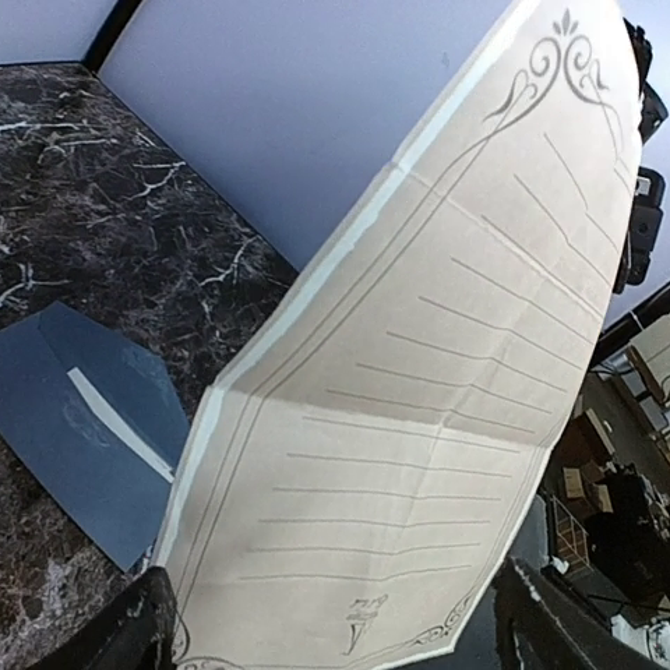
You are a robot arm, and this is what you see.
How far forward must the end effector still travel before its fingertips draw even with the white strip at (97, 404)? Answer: The approach depth from the fingertips to the white strip at (97, 404) is about 25.8 cm.
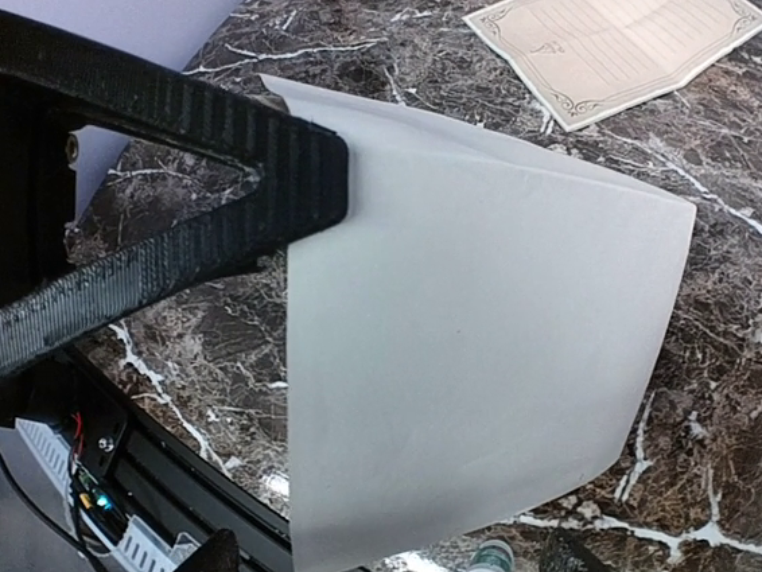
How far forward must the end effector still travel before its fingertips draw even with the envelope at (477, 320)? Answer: The approach depth from the fingertips to the envelope at (477, 320) is about 2.6 cm.
